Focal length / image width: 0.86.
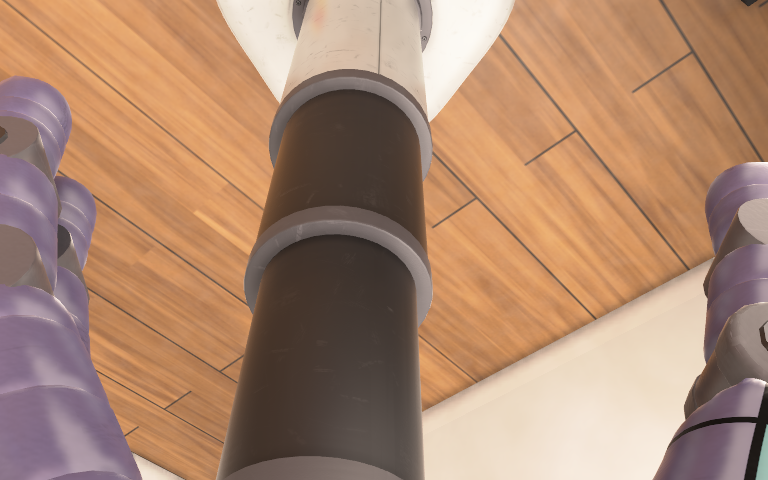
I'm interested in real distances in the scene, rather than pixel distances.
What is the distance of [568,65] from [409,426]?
3.293 feet

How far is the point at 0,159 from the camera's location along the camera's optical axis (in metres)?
0.069

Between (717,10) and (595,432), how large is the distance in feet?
2.829

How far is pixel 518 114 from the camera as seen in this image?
4.161 ft

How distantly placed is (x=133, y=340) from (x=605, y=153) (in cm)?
120.4

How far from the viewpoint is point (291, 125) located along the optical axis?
57.8cm

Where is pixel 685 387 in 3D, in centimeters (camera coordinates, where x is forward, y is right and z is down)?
(134.1, 60.9, 29.8)

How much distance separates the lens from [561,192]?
4.528ft

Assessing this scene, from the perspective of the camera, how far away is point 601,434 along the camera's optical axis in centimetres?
140.9

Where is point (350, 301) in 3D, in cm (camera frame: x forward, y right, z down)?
(39.0, -2.0, 3.6)

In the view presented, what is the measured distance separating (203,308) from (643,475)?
3.380 feet

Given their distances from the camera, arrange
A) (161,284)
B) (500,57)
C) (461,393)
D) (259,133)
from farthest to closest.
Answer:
1. (461,393)
2. (161,284)
3. (259,133)
4. (500,57)

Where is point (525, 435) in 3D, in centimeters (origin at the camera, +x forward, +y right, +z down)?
(154.6, 32.9, 45.5)

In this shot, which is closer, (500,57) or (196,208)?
(500,57)

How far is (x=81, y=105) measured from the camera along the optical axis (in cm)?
126.3

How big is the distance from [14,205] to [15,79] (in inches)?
1.13

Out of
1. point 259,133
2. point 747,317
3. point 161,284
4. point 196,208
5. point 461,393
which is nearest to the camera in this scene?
point 747,317

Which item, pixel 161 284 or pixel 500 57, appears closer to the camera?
pixel 500 57

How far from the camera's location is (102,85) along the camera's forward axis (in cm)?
123.7

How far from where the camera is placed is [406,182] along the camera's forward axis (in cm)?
50.8

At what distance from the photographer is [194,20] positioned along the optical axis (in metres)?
1.159

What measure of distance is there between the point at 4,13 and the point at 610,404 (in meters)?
1.402

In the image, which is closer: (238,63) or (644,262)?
(238,63)
